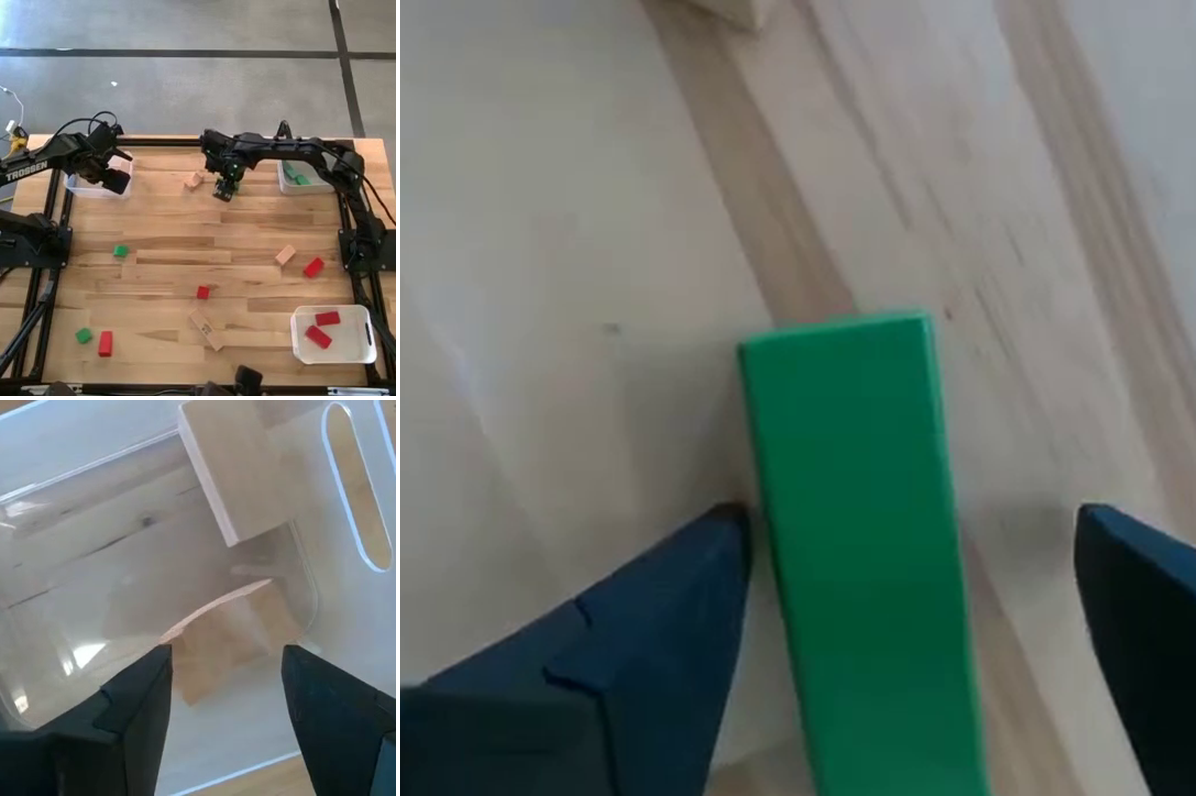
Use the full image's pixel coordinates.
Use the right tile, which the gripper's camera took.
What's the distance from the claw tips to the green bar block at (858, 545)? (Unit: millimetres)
20
